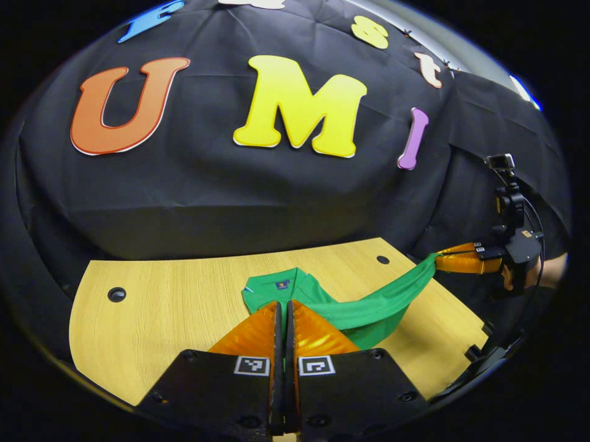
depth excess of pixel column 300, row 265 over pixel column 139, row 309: 0.26 m
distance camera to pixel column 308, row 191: 0.53 m
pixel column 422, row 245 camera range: 0.92 m
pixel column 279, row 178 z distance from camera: 0.47 m
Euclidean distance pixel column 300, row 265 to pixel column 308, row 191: 0.23 m
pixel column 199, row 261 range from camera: 0.47 m
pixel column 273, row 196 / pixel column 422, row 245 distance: 0.90 m
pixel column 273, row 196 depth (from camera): 0.49 m
